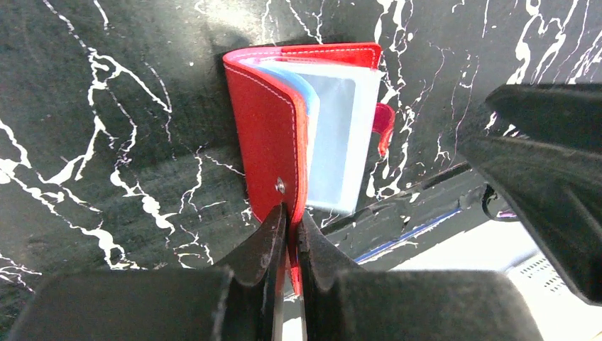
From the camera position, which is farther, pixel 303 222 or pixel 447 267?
pixel 447 267

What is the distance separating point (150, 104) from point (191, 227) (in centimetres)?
8.9

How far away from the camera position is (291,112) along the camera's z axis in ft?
0.33

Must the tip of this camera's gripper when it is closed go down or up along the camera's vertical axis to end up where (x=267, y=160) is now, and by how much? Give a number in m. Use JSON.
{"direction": "up", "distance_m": 0.023}

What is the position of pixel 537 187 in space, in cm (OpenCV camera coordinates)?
(9.0, 0.5, 11.3)

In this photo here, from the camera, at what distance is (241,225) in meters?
0.22

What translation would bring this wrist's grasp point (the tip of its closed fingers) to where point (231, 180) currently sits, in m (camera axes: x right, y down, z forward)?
(-0.038, -0.013, 0.048)

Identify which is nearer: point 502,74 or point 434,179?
point 502,74

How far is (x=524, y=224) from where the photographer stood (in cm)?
12.9

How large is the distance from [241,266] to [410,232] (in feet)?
1.04

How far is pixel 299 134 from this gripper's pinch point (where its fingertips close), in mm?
56

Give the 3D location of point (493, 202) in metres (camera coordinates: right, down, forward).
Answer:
(0.259, 0.037, 0.397)

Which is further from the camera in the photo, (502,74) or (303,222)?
(502,74)

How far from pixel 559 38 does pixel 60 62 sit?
36.2cm

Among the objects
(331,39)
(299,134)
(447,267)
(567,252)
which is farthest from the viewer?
(447,267)

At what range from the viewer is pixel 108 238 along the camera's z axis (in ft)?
0.59

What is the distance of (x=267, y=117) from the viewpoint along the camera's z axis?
11.8 centimetres

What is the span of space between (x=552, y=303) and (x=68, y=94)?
32.61 inches

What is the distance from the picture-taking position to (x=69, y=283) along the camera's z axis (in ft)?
0.11

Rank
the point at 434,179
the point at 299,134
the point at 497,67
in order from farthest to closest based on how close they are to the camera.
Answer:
the point at 434,179
the point at 497,67
the point at 299,134

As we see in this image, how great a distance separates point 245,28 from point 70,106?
0.09 meters

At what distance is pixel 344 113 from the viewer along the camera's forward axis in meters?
0.15

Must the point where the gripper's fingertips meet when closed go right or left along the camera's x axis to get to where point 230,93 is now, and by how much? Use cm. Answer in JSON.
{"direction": "left", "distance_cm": 2.9}

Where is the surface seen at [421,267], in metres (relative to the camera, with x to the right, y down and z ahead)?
(0.177, 0.132, 0.429)

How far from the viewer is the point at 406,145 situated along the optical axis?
0.26 m

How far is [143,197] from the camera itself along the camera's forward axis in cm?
17.6

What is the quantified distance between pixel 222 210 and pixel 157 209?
0.135 ft
